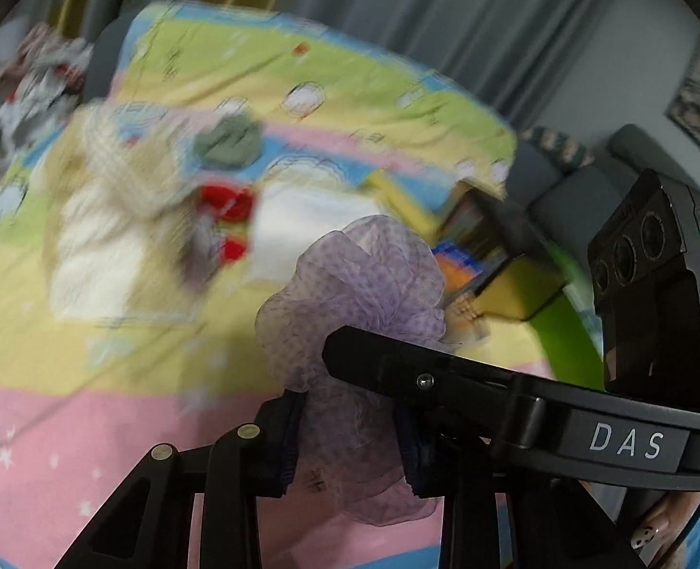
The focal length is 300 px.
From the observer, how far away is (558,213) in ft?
2.554

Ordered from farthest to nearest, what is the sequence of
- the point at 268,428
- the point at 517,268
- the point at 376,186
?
the point at 376,186
the point at 517,268
the point at 268,428

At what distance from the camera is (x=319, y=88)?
483mm

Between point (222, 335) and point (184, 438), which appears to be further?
point (222, 335)

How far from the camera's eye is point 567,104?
3.289 feet

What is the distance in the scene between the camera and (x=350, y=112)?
20.93 inches

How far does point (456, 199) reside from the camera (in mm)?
341

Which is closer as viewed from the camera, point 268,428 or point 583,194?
point 268,428

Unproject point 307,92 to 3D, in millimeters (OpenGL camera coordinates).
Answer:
(-80, 369, -482)

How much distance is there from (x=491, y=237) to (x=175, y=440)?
1.032ft

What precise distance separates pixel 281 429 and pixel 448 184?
575 millimetres

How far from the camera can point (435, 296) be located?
0.121 metres

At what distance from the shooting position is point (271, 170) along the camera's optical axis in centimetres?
33.8

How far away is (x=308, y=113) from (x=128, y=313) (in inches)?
19.66

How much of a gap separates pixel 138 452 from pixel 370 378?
13.9 cm

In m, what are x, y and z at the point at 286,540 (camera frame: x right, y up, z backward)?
(-0.034, -0.133, -0.109)

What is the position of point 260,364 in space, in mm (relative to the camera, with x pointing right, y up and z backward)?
(-58, -52, -182)

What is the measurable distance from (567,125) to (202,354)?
1.696 metres

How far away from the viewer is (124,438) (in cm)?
11.2

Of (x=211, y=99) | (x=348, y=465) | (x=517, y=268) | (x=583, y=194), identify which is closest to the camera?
(x=348, y=465)

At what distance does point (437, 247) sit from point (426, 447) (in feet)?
0.738

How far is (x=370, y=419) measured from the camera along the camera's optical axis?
98 millimetres

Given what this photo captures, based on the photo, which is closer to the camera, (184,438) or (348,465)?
(348,465)
